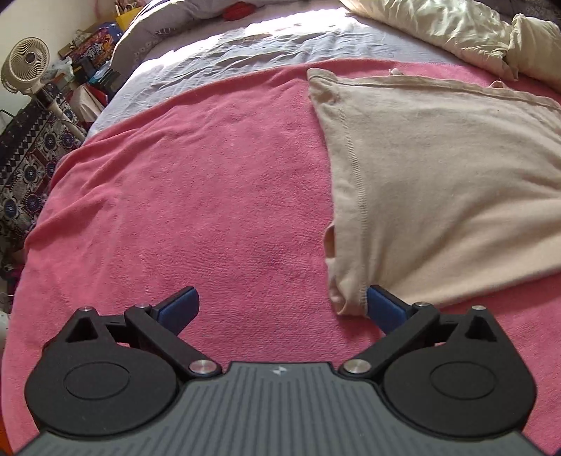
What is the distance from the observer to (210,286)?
0.576 feet

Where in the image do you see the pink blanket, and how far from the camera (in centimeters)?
(193, 175), 24.2 centimeters

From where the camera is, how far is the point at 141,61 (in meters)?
0.649

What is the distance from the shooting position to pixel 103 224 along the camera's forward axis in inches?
9.41

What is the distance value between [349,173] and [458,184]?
0.087 meters

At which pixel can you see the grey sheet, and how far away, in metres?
[263, 46], 0.400 metres

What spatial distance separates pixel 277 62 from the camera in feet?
1.139

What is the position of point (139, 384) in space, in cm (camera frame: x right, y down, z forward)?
(-3.3, 3.6, 4.6)

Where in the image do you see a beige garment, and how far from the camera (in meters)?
(438, 182), 0.168 meters

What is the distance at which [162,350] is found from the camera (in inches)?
2.55

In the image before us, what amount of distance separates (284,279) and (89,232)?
0.234 meters

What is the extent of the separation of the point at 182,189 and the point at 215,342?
5.81 inches

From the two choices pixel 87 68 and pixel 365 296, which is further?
pixel 87 68

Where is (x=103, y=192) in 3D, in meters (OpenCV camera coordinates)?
(-0.218, -0.045, 0.265)

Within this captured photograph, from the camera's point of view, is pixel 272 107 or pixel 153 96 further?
pixel 153 96

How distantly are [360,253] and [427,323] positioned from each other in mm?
79

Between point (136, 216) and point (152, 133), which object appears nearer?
point (136, 216)

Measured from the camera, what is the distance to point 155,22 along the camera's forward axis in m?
0.562

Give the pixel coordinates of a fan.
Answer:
(26, 67)

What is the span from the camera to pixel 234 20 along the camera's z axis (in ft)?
1.892

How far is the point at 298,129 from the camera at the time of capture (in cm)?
24.1
